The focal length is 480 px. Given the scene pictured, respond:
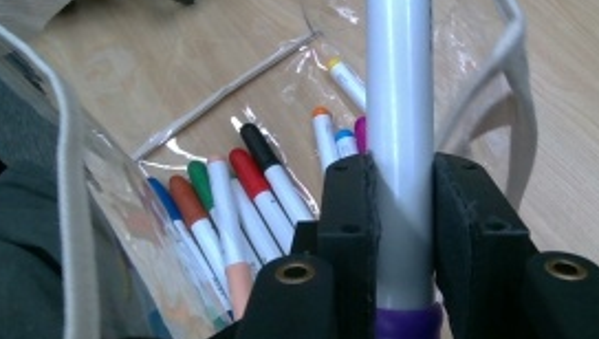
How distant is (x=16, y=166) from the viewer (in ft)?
1.63

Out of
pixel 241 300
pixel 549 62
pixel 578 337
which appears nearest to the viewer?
pixel 578 337

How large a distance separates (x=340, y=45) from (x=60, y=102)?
27.8cm

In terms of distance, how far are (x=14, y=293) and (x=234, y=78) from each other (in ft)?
0.75

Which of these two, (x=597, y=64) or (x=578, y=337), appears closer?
(x=578, y=337)

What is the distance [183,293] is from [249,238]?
0.06m

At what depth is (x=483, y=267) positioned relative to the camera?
7.1cm

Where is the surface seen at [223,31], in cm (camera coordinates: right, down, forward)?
(-6.8, -12.6, 44.7)

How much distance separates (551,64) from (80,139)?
1.146ft

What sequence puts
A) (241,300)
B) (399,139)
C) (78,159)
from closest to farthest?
(399,139) → (78,159) → (241,300)

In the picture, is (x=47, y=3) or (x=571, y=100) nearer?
(x=47, y=3)

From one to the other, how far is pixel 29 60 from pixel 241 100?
230 millimetres

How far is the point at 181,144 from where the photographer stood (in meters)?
0.41

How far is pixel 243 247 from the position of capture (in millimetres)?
344

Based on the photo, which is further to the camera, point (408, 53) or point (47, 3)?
point (47, 3)

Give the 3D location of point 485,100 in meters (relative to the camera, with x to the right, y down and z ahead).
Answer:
(0.069, -0.026, 0.171)

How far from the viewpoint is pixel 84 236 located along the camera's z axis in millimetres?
161

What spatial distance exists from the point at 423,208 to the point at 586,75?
34.4cm

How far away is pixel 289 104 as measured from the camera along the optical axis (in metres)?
0.40

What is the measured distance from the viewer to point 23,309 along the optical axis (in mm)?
356

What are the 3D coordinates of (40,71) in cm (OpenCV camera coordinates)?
(-9.5, -3.6, 18.9)

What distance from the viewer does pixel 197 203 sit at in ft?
1.20

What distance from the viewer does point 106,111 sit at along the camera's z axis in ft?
1.43
